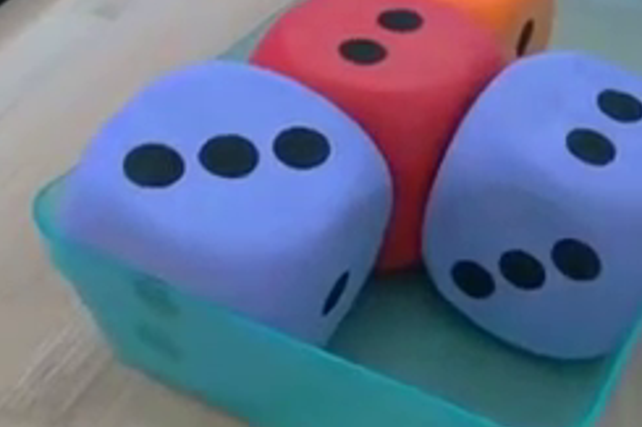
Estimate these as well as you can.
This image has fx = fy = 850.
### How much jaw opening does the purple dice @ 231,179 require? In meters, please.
Something like 0.088 m.

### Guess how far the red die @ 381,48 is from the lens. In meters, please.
0.284 m from the camera.

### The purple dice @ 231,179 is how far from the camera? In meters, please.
The camera is 0.246 m from the purple dice @ 231,179.

